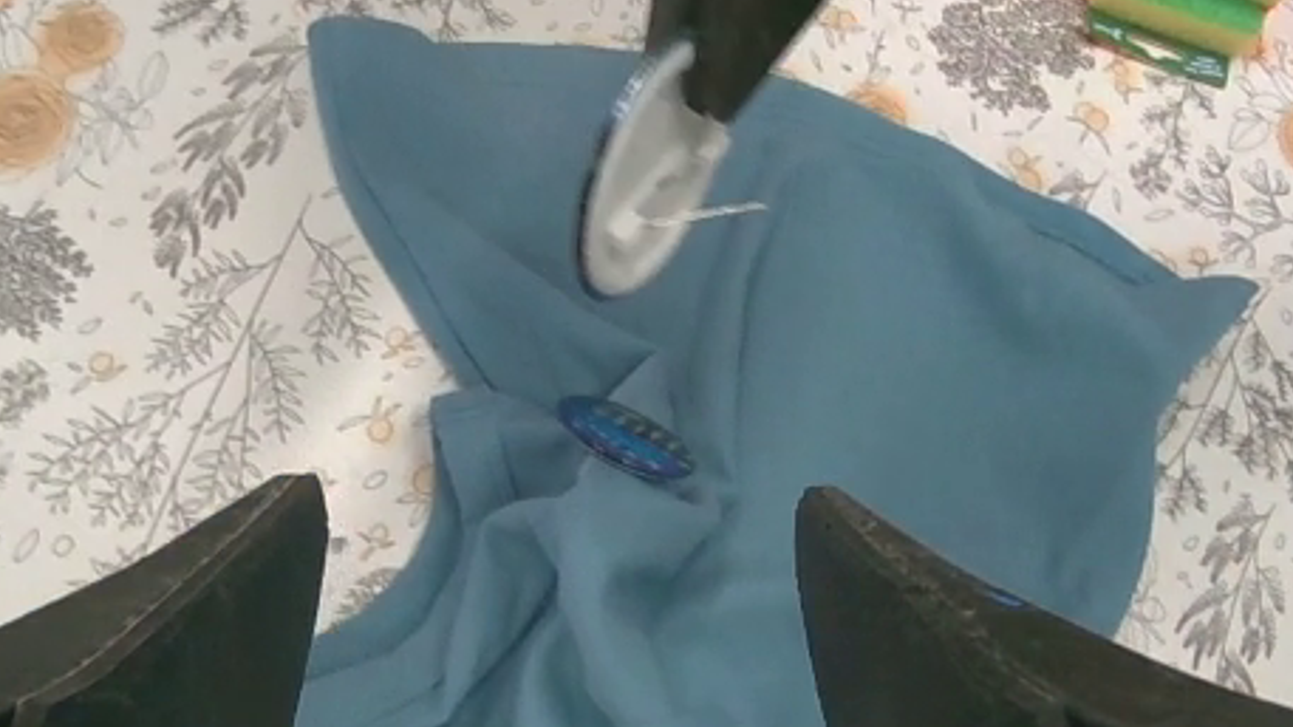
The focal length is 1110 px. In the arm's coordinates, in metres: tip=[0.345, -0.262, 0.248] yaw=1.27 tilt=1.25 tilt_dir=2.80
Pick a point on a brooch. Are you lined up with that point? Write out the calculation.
Brooch: at (643, 193)
Going straight down, the gripper lands at: (472, 668)
Offset right in the image ~ 0.013 m
Offset up in the image ~ 0.047 m
Image right, in the arm's axes = (cos(yaw), sin(yaw)) = (cos(1.27), sin(1.27)) = (0.296, 0.955)
Image up, in the arm's axes = (-sin(yaw), cos(yaw)) = (-0.955, 0.296)
Move = offset right * image right + offset up * image up = 0.013 * (0.296, 0.955) + 0.047 * (-0.955, 0.296) = (-0.041, 0.026) m
New position = tip + move = (0.345, -0.262) + (-0.041, 0.026) = (0.304, -0.236) m
Distance to move = sqrt((-0.041)**2 + 0.026**2) = 0.049 m
Lined up (within 0.02 m)? 0.049 >= 0.02, so no
